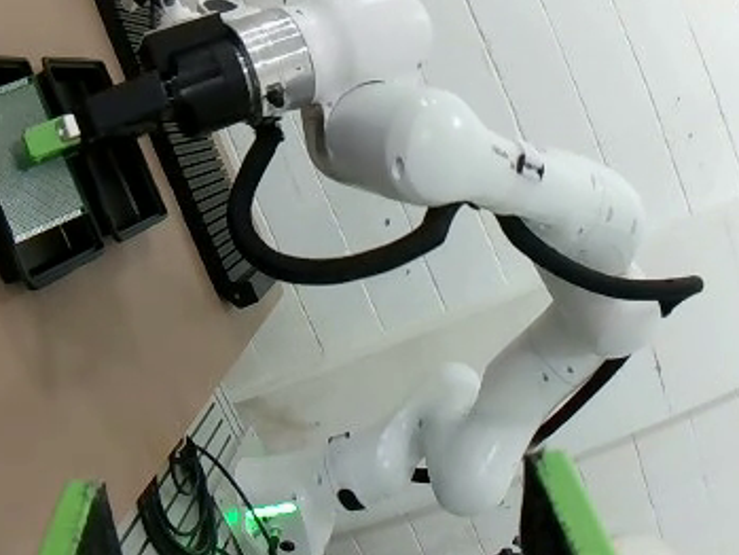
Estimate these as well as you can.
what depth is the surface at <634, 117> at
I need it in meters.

2.075

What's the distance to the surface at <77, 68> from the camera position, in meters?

0.716

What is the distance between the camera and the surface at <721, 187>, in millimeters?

2101

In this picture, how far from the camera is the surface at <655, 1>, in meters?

2.011

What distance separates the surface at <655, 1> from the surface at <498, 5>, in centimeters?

46.9

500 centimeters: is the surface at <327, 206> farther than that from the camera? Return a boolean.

False

